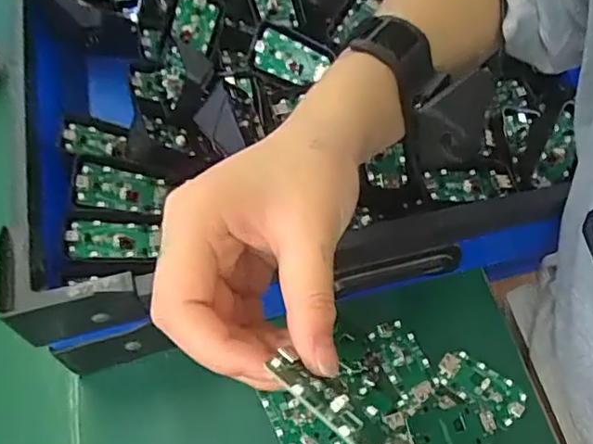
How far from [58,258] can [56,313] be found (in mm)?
74

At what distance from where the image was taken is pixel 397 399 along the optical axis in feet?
1.225

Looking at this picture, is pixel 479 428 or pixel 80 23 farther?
pixel 80 23

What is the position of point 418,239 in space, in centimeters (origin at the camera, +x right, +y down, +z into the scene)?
(8.1, 1.2, 37.4)

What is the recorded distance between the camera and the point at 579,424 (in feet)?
1.204

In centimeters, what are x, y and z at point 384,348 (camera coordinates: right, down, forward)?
(6.3, 9.1, 40.2)

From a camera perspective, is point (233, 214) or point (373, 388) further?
point (373, 388)

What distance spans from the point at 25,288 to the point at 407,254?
22.6 centimetres

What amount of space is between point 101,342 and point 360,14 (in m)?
0.338

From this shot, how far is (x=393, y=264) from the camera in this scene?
390 mm

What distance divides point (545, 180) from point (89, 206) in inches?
12.95

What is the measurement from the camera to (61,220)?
433 millimetres

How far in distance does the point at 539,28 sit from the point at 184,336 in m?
0.283

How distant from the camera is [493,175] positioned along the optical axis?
15.93 inches

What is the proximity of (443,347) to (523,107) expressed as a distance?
44.9 centimetres

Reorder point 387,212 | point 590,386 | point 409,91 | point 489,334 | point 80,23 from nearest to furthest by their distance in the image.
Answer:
point 409,91 → point 590,386 → point 387,212 → point 80,23 → point 489,334

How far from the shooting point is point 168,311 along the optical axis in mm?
211

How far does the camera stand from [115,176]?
464 mm

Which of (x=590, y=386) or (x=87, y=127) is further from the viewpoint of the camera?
(x=87, y=127)

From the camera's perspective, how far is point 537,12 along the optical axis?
336mm

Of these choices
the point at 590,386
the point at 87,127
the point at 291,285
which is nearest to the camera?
the point at 291,285

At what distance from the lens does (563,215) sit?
37.6 cm

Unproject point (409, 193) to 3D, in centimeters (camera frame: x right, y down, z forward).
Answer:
(8.2, -2.0, 41.2)
